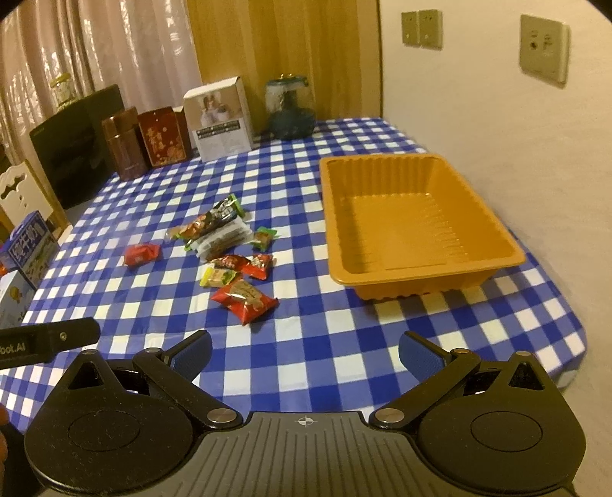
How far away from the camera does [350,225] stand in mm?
407

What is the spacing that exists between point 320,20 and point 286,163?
1.429 ft

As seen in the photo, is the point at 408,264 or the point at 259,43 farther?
the point at 259,43

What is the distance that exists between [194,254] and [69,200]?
0.91 meters

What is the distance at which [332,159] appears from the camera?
0.43 m

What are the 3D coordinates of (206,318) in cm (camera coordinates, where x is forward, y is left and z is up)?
(31.6, 11.5, -6.3)

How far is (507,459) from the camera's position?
1.39 inches

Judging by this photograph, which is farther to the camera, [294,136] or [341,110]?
[341,110]

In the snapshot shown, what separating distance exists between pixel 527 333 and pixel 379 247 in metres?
0.22

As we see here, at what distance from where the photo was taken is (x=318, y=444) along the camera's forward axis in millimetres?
49

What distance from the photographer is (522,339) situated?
0.24m

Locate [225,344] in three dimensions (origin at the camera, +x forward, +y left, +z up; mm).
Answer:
(288, 84, -86)

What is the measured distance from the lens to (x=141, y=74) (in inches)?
44.85

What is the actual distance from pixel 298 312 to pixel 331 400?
107 millimetres

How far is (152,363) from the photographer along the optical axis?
7.6cm

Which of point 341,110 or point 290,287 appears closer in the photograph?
point 290,287

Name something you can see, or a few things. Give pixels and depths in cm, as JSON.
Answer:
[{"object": "large red packet", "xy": [244, 298], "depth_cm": 29.7}, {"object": "orange tray", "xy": [416, 244], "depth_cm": 36.4}, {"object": "yellow-green candy", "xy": [217, 275], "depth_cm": 34.9}, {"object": "long dark packet", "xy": [208, 221], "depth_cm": 41.9}]

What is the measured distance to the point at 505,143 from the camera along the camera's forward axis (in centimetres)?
33.0
